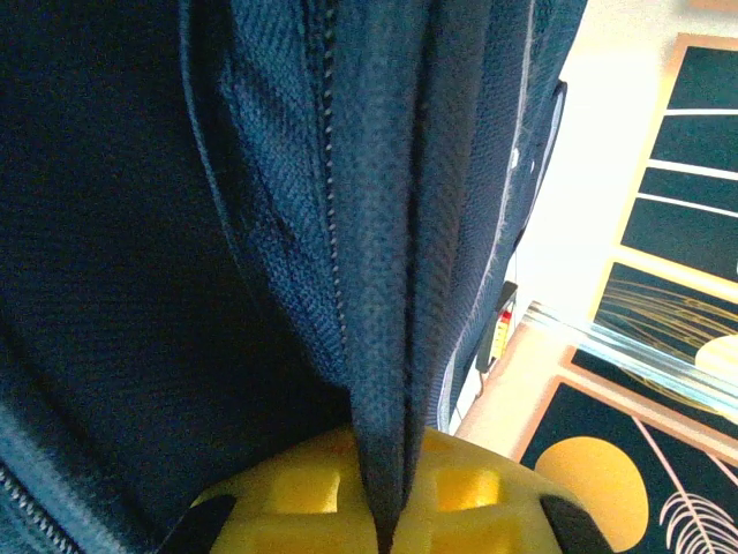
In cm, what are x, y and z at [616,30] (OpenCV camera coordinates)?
(23.7, -23.7, 43.0)

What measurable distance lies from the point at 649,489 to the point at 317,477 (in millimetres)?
881

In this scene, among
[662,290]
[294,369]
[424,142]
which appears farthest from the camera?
[662,290]

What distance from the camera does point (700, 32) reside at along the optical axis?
0.40m

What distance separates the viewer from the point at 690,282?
63.5 cm

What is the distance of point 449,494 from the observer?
73 mm

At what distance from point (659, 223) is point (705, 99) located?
18.8cm

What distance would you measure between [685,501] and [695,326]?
28.4cm

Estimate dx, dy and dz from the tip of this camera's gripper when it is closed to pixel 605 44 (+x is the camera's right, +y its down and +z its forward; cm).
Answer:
(23.5, -26.6, 35.2)

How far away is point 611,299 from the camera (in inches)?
30.41

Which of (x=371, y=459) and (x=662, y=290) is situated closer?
(x=371, y=459)

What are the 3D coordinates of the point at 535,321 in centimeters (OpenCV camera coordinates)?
(34.2, 8.4, 92.2)

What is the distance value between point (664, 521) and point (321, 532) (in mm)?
887

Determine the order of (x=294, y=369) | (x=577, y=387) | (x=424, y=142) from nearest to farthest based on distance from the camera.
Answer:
(x=424, y=142) < (x=294, y=369) < (x=577, y=387)

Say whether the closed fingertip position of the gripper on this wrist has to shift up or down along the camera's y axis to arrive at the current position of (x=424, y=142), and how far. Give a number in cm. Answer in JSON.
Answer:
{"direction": "up", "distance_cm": 5.1}

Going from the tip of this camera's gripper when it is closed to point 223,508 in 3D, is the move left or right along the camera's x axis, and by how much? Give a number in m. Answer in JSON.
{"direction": "left", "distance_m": 0.021}

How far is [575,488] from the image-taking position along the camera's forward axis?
771mm

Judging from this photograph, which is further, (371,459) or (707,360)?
(707,360)

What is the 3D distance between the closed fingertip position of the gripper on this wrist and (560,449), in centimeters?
83.6

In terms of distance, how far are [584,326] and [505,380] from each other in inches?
7.22

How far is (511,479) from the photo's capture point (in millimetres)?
68

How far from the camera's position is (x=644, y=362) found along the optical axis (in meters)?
0.82

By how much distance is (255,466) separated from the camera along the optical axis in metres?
0.07

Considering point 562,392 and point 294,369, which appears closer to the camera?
point 294,369

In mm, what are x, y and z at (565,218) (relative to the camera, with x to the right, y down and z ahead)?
(297, -91, 680)

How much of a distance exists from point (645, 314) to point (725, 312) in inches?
4.84

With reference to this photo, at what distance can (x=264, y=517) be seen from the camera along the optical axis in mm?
60
